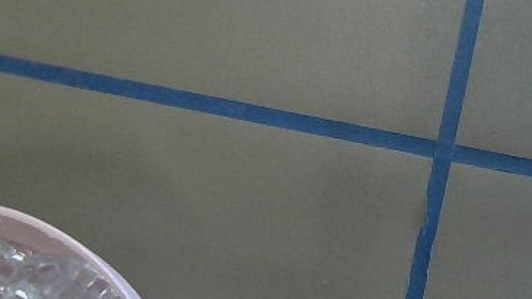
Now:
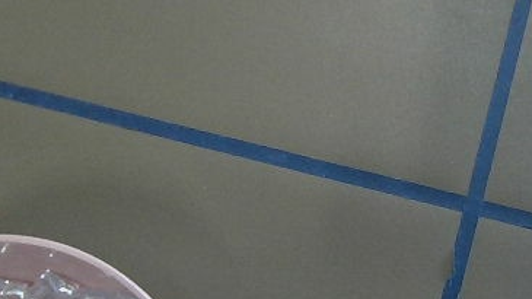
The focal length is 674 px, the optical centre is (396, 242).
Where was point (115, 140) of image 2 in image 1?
[65, 100]
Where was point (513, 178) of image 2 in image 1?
[485, 119]
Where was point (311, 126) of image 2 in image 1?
[270, 74]
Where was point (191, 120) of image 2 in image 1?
[143, 74]
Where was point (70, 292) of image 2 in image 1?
[22, 259]
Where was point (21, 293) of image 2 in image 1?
out of view
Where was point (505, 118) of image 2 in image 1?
[474, 56]
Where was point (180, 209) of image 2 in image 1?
[136, 168]
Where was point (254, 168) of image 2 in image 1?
[212, 122]
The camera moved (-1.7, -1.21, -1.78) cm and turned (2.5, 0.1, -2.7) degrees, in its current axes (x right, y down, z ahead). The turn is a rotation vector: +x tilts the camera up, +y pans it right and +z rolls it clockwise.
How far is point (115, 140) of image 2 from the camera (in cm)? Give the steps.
Same point in image 1: (65, 100)
Lens distortion: small
Corrected for the turn = (65, 100) rotated by (-2.5, -0.1, 2.7) degrees = (73, 115)
Parallax in x = 73 - 115 = -42 px
Pixels from centre = 73 - 396 = -323 px
Depth = (focal length · move right - pixels from centre · move ahead) / parallax = (674 · (-1.7) - (-323) · (-1.78)) / (-42) = (-1145.8 - 574.94) / (-42) = -1720.74 / (-42) = 41.0 cm
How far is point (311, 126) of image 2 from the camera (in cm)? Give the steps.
Same point in image 1: (270, 74)
Lens distortion: small
Corrected for the turn = (270, 74) rotated by (-2.5, -0.1, 2.7) degrees = (277, 99)
Parallax in x = 277 - 311 = -34 px
Pixels from centre = 277 - 396 = -119 px
Depth = (focal length · move right - pixels from centre · move ahead) / parallax = (674 · (-1.7) - (-119) · (-1.78)) / (-34) = (-1145.8 - 211.82) / (-34) = -1357.62 / (-34) = 39.9 cm
